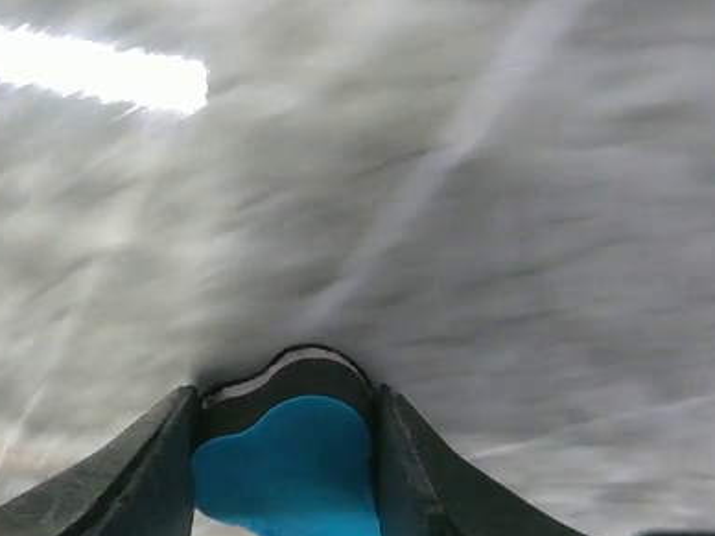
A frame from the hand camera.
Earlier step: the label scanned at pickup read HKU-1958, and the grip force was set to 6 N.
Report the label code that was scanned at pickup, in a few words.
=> HKU-1958
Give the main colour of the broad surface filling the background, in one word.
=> Gray
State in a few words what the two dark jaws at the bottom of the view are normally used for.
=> Gripping and holding objects
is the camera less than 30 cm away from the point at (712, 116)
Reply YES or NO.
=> YES.
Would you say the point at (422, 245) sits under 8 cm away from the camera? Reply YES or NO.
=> NO.
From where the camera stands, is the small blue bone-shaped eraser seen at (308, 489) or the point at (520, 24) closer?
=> The point at (520, 24).
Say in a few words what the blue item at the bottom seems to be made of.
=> Soft foam or felt
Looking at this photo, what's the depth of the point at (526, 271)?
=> The camera is 13.2 cm from the point at (526, 271).
